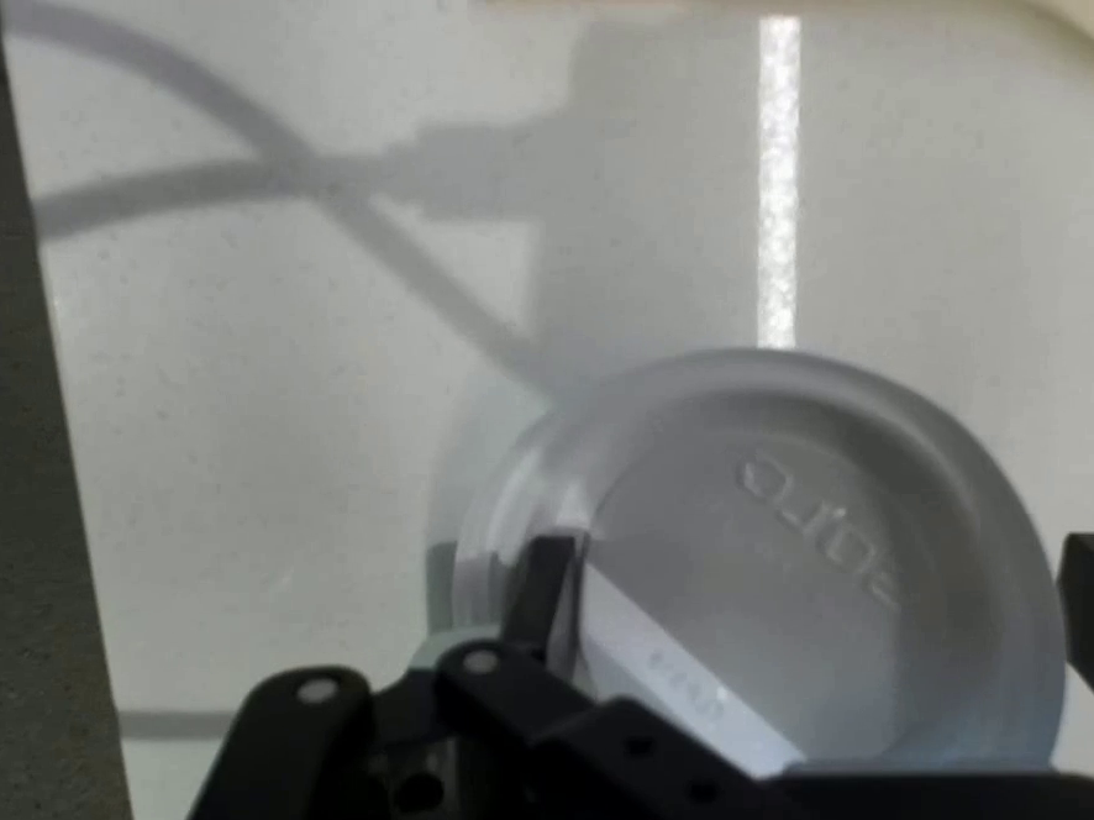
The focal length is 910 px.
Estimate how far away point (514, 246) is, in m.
0.149
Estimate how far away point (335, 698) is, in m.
0.106
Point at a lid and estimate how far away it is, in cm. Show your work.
Pixel: (822, 609)
Endpoints: (529, 431), (1061, 695)
Apparent span = √((1061 − 529)² + (695 − 431)²) = 594 px
Real span ≈ 11.7 cm
Depth = focal length × real span / apparent span = 910 × 11.7 / 594 = 17.9 cm
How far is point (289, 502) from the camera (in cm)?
15.0
